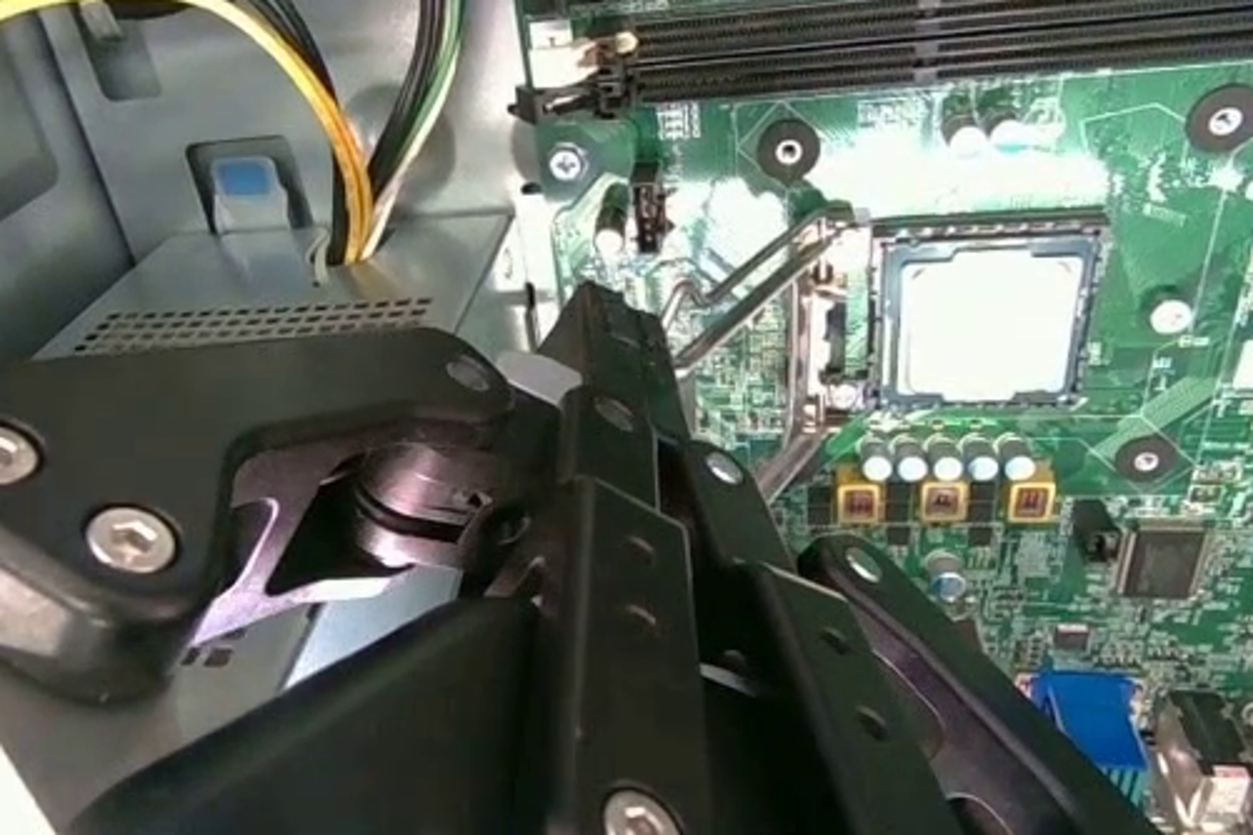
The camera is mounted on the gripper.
depth from camera for the cpu
No need to be exact.
Its depth is about 198 mm.
is the cpu thinner than 20 mm across
Return a boolean.
false
